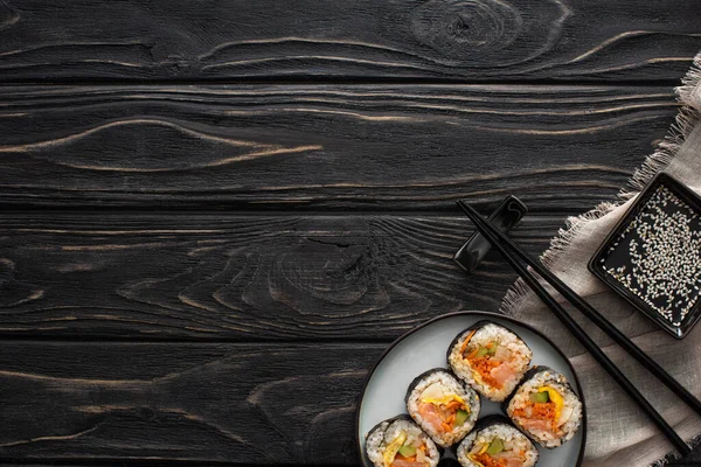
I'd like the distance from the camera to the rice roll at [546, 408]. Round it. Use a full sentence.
From where the picture was taken, the rice roll at [546, 408] is about 67 cm away.
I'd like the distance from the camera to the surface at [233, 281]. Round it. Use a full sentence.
From where the picture was taken, the surface at [233, 281] is about 72 cm away.
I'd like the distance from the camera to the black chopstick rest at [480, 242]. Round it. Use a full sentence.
From where the picture was taken, the black chopstick rest at [480, 242] is about 70 cm away.
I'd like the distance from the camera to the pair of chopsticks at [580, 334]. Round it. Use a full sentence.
From where the picture was taken, the pair of chopsticks at [580, 334] is about 68 cm away.
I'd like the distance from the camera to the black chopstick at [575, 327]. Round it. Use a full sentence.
From where the picture was taken, the black chopstick at [575, 327] is about 68 cm away.
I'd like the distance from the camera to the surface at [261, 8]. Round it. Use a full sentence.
From where the picture was taken, the surface at [261, 8] is about 72 cm away.
